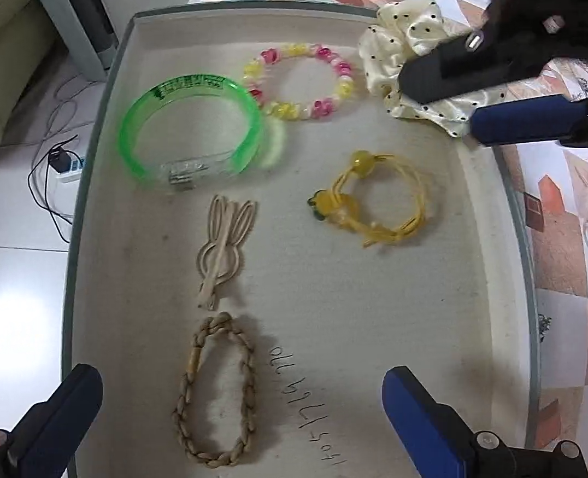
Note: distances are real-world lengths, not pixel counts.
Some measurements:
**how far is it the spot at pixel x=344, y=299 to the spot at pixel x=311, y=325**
1.9 centimetres.

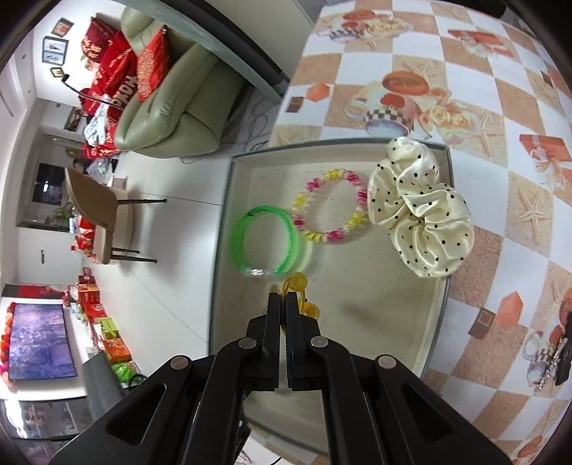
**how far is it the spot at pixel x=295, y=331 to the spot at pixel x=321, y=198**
14.1 centimetres.

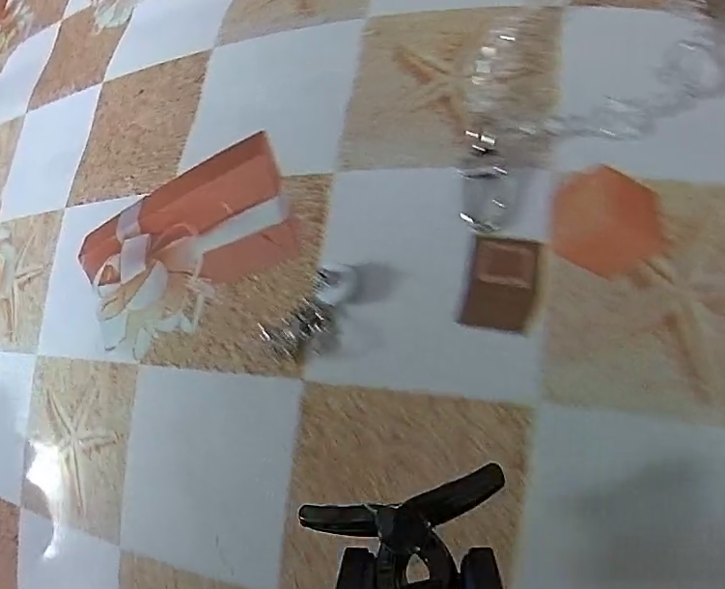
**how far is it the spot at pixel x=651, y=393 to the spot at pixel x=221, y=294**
13.0 centimetres.

